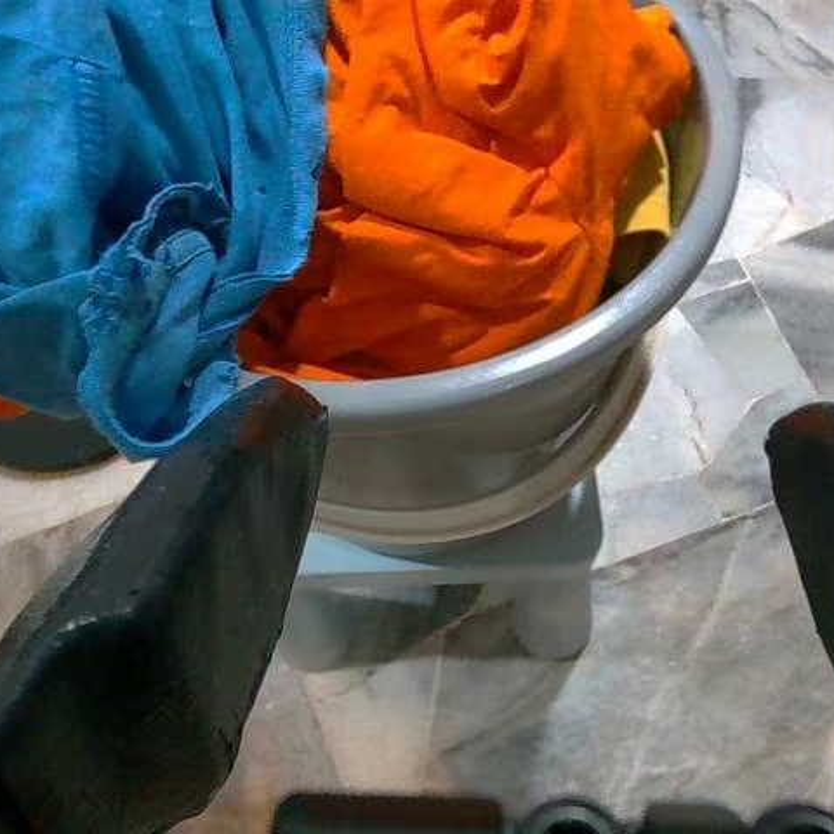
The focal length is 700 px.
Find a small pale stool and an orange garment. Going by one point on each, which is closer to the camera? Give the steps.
Small pale stool: pixel (544, 555), depth ≈ 51.9 cm
Orange garment: pixel (494, 120), depth ≈ 25.7 cm
Comparison: 25.7 < 51.9
Closer to the camera: orange garment
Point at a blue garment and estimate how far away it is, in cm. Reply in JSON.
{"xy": [127, 146], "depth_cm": 21.9}
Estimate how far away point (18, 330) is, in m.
0.208
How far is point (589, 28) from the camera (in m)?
0.264
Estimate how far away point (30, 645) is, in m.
0.055
